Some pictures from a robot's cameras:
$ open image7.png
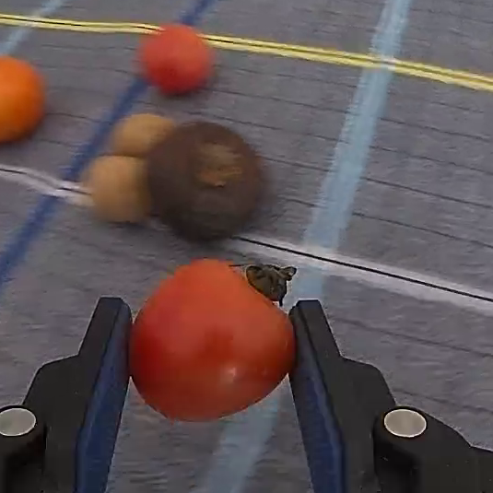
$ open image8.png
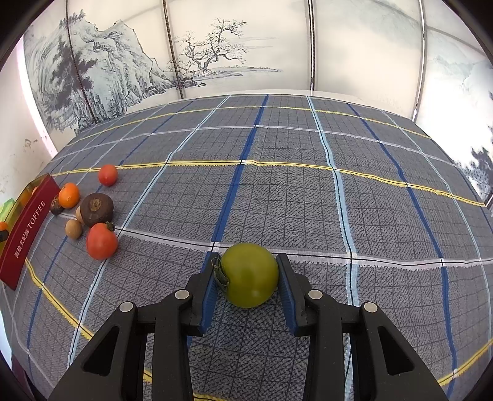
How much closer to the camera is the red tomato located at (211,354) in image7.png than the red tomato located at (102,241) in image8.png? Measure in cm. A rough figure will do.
3 cm
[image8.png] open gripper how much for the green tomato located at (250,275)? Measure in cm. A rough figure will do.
around 3 cm
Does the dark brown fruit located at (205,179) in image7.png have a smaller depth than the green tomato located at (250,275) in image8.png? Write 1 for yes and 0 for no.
0
